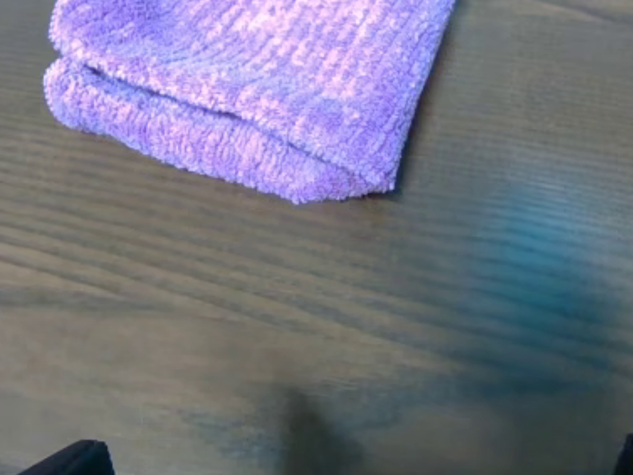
Q1. How much farther forward along the tool axis is the purple cloth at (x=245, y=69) than the fingertips (inches)? Don't use digits.
A1. six inches

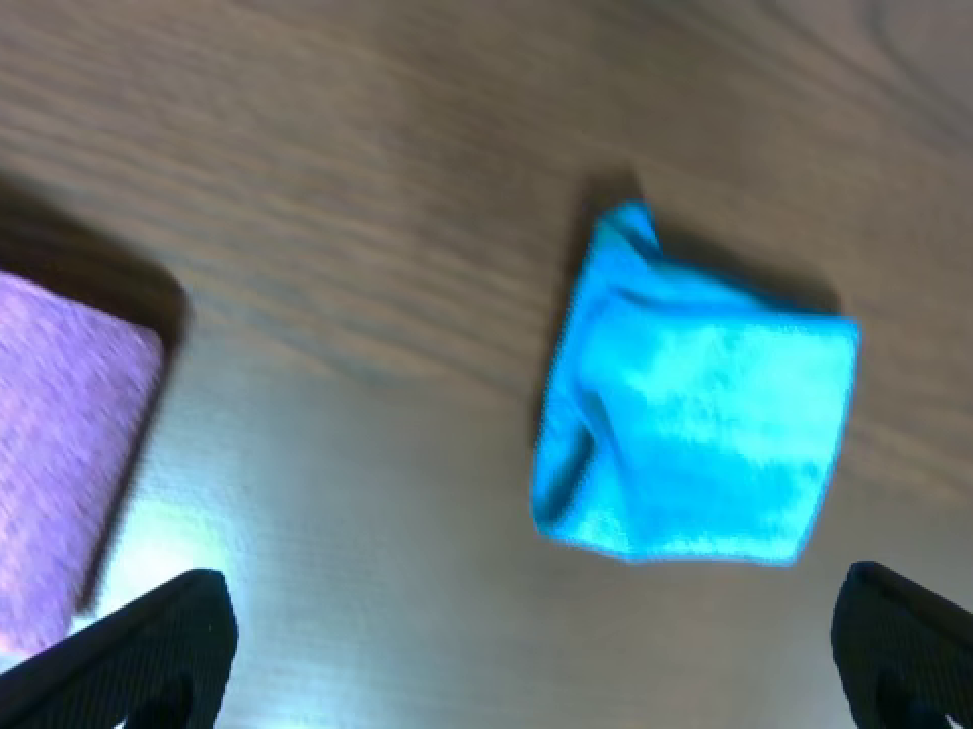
Q2. How much farther forward along the tool axis is the fuzzy blue cloth at (x=700, y=373) than the fingertips (inches)? Don't use digits.
A2. seven inches

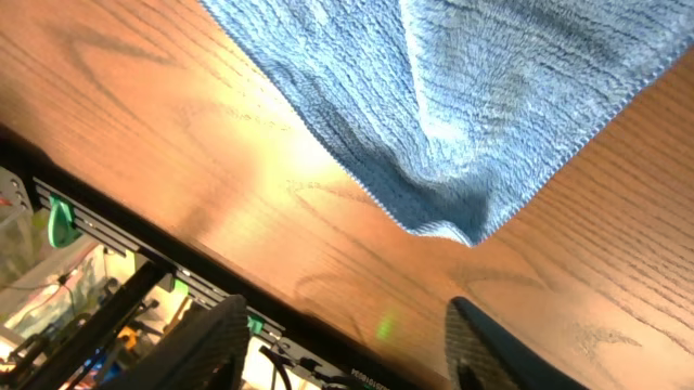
Q3. How much farther forward along the tool axis is the fuzzy blue cloth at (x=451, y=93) than the fingertips (inches)? Don't use digits.
A3. four inches

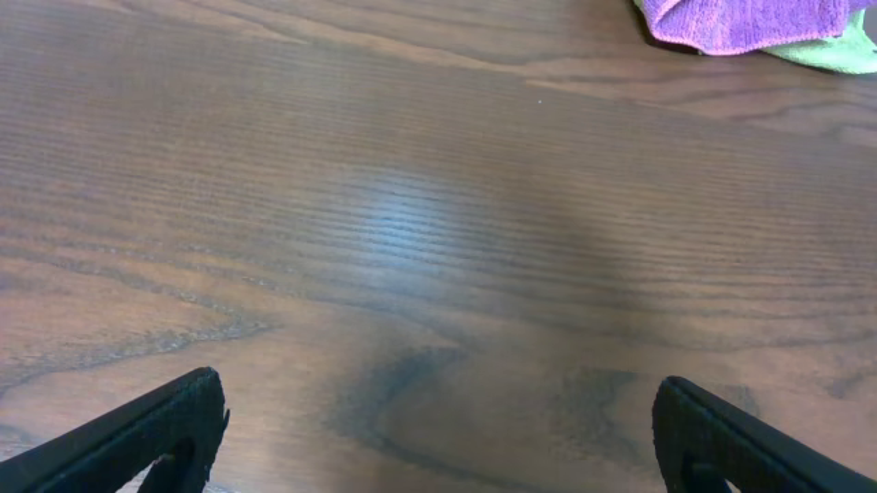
Q4. How much farther forward along the tool axis is the purple cloth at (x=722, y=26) than the fingertips (inches)? Don't use digits.
A4. eleven inches

